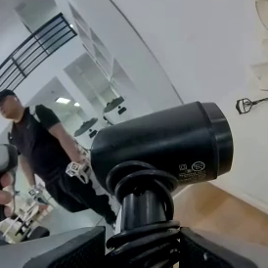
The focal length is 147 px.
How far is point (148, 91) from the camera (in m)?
1.07
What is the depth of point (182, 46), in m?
0.67
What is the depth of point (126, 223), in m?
0.10
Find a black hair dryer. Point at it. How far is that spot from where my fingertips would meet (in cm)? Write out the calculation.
Where the fingertips would meet: pixel (129, 225), depth ≈ 10.7 cm
Black hair dryer: pixel (163, 149), depth ≈ 11.3 cm
Forward = object depth − fingertip depth = 11.3 − 10.7 = 0.6 cm
Right of the fingertips ≈ 2.6 cm
Down from the fingertips ≈ -5.8 cm
Straight-line distance = √(forward² + right² + down²) = √(0.6² + 2.6² + (-5.8)²) = 6.4 cm
